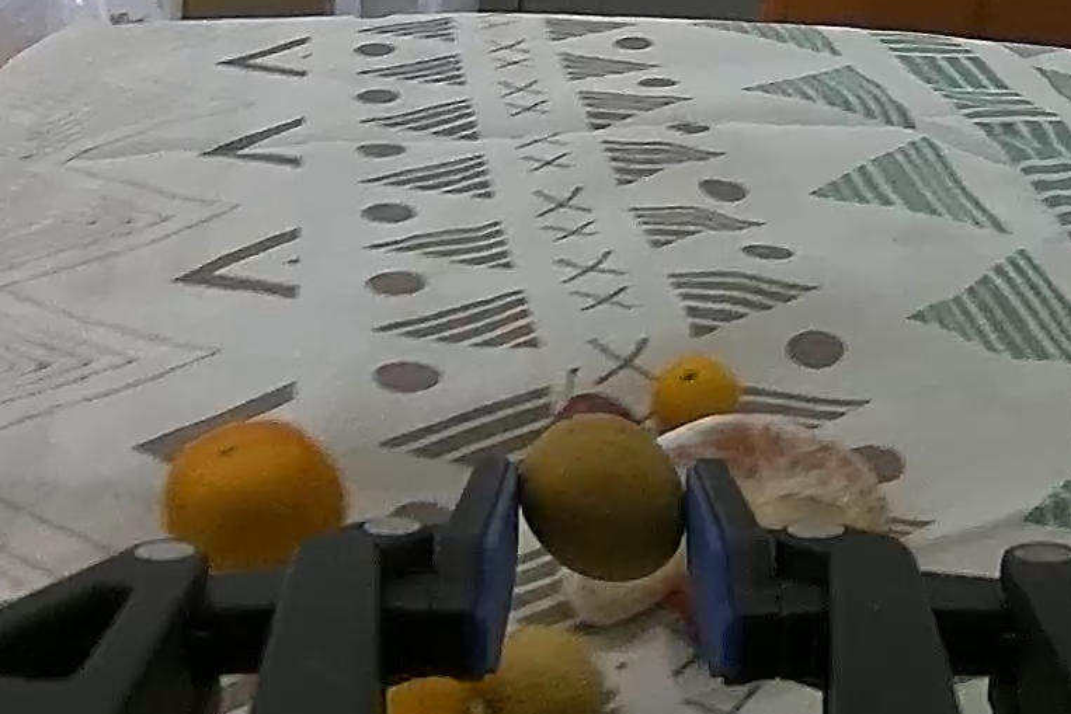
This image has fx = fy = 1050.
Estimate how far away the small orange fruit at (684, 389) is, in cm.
29.2
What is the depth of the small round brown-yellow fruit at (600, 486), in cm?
14.8
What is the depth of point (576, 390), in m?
0.298
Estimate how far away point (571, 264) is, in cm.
35.1
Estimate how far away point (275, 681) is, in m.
0.072
